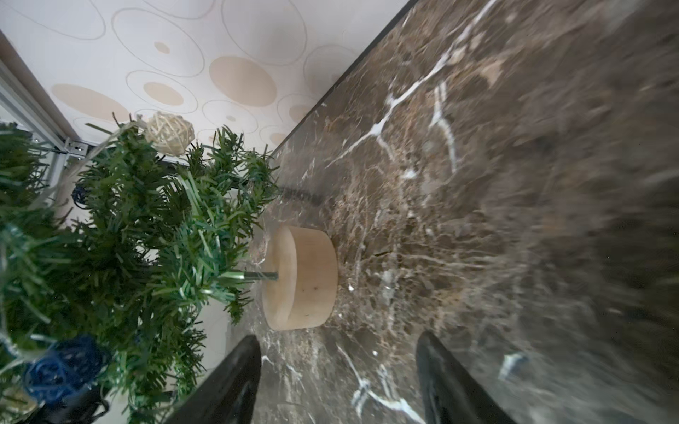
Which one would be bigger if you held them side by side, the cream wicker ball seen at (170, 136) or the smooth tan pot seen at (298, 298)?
the smooth tan pot
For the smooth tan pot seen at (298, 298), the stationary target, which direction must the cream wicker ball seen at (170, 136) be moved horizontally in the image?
right
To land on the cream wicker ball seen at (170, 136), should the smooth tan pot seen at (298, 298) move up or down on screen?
up
